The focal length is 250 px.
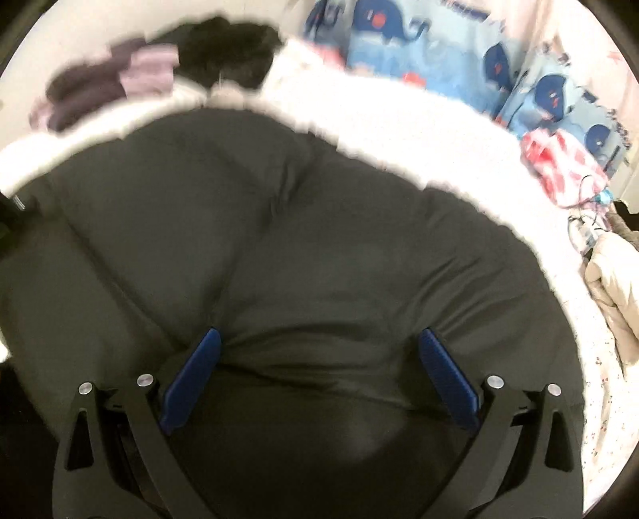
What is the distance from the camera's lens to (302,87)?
572 millimetres

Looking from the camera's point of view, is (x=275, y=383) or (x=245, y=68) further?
(x=245, y=68)

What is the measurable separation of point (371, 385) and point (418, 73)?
95.9 centimetres

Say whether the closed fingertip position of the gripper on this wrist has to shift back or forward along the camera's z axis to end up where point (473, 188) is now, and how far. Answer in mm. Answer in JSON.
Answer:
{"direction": "forward", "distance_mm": 243}

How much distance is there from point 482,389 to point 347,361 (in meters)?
0.063

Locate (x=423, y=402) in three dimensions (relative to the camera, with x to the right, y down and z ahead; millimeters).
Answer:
(51, 69, 97)

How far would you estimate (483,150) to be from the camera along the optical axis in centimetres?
50.1

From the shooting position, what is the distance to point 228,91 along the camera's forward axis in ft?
1.680

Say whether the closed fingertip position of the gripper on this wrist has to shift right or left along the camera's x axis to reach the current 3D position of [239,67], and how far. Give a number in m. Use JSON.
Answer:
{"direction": "left", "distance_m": 0.221}

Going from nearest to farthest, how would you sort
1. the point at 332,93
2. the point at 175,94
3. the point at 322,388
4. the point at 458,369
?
1. the point at 458,369
2. the point at 322,388
3. the point at 175,94
4. the point at 332,93

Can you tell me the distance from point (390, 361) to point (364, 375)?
15 millimetres

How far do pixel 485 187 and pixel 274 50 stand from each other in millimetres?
732

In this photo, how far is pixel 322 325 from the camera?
0.114 meters

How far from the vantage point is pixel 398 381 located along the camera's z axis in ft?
0.341

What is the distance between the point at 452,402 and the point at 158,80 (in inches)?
26.85

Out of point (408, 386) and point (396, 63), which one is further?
point (396, 63)

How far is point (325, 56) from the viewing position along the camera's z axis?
2.250ft

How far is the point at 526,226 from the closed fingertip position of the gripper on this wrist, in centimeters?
44.0

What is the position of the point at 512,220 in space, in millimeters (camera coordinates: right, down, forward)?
(341, -70, 330)

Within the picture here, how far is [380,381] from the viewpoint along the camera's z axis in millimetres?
103

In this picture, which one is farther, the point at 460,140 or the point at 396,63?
the point at 396,63

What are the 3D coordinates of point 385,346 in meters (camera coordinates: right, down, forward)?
(0.033, 0.042, 0.113)

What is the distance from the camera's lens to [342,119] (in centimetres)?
48.9

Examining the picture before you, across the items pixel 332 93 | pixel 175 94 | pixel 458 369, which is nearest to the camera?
pixel 458 369

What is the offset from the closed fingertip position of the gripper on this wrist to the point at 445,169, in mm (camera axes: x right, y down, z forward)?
(242, -209, 272)

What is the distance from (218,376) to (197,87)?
0.686m

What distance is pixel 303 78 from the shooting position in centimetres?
59.2
